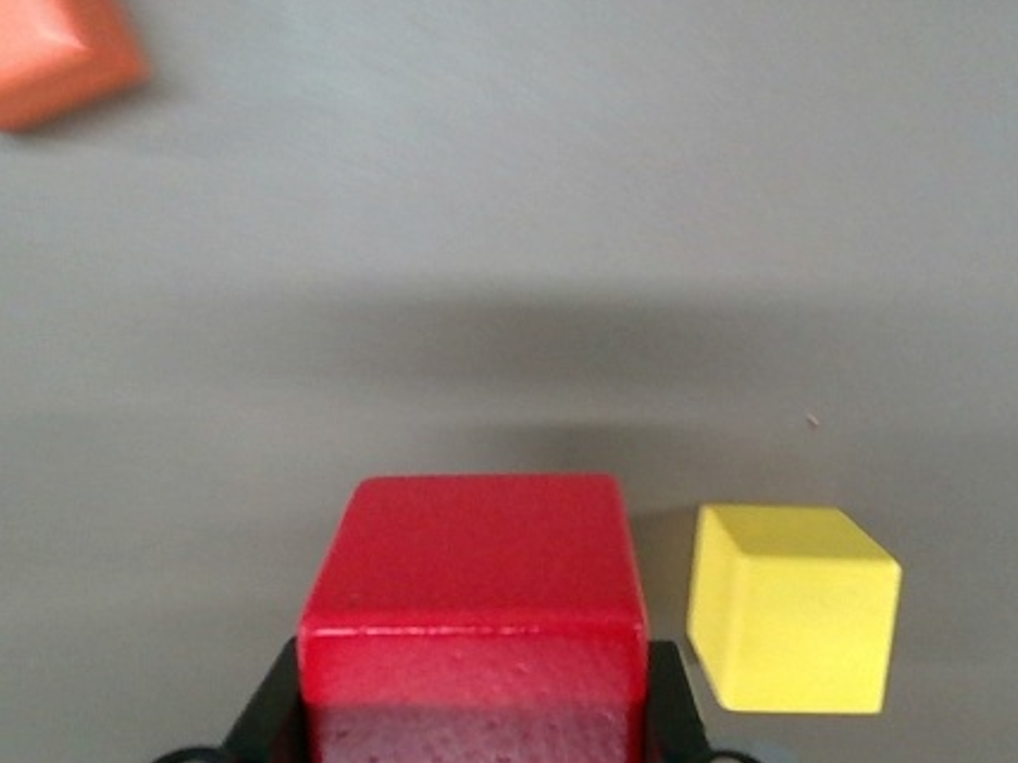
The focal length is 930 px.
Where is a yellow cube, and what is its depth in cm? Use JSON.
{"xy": [797, 609], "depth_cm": 26.4}
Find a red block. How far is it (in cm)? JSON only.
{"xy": [466, 625], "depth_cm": 13.0}
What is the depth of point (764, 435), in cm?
31.1
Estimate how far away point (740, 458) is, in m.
0.312
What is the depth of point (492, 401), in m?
0.303
